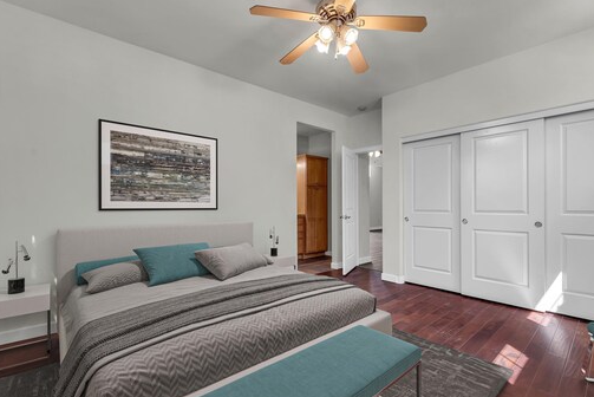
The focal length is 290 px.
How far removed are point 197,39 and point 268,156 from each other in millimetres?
1676

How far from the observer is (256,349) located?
146 cm

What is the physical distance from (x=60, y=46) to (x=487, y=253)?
4.88 metres

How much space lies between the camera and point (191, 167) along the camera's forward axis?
3418 millimetres

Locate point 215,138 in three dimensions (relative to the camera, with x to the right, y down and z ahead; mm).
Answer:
(-1001, -737, 3625)

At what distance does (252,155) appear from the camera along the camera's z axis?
3992 millimetres

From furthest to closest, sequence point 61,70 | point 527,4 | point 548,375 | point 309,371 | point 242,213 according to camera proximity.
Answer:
point 242,213 > point 61,70 > point 527,4 > point 548,375 > point 309,371

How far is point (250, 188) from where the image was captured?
3.98 meters

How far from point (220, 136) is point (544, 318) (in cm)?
410

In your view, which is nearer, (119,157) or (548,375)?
(548,375)

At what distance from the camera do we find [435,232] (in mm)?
3825

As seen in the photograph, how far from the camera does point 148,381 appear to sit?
3.84ft

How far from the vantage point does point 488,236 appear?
130 inches

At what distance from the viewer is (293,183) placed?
4.44 metres

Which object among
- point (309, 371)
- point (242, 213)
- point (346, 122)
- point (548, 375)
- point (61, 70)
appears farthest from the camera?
point (346, 122)

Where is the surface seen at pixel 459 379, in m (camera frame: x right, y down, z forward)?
(1.08, 1.20, 1.82)

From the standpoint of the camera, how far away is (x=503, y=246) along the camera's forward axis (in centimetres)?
319

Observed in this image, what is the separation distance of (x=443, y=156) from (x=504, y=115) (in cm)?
81

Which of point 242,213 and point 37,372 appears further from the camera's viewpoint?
point 242,213

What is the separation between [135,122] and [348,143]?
11.6 feet

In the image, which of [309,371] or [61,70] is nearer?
[309,371]

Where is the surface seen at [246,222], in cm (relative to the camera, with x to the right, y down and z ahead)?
(-65, 32, 376)

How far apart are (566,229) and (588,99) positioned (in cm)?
126
